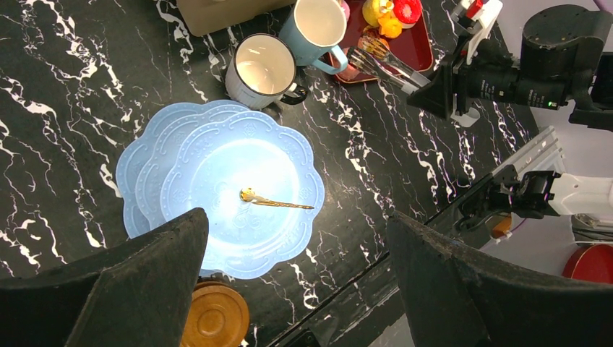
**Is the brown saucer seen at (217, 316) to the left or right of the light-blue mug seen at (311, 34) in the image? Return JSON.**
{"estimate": "left"}

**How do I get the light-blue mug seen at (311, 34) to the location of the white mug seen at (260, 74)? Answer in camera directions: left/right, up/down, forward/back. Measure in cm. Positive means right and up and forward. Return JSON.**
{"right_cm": -7.1, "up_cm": -6.2, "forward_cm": -1.6}

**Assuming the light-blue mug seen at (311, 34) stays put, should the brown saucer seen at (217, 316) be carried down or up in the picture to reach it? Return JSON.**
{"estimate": "up"}

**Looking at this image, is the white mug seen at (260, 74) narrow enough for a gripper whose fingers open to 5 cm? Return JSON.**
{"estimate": false}

